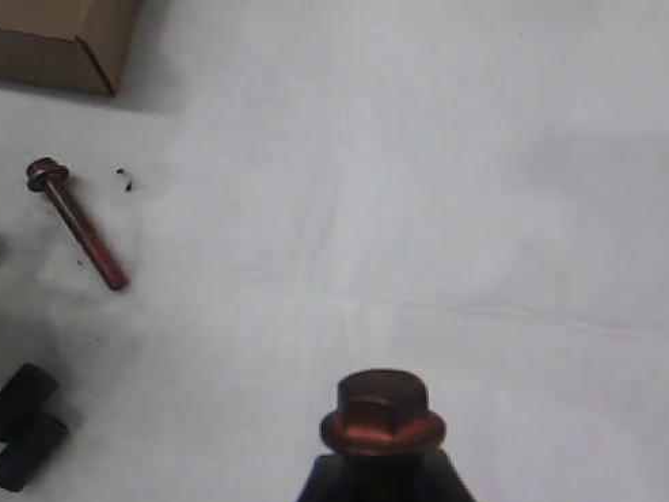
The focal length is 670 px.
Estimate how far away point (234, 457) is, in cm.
31.1
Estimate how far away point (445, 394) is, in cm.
32.2
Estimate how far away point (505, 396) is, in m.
0.324
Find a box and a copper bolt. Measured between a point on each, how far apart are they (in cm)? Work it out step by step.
Box: pixel (54, 44), depth ≈ 29.6 cm
Copper bolt: pixel (46, 175), depth ≈ 31.7 cm
Difference across the image ≈ 5.6 cm
Depth difference = 31.7 − 29.6 = 2.1 cm
Total distance = √(difference across the image² + depth difference²) = √(5.6² + 2.1²) = 6.0 cm
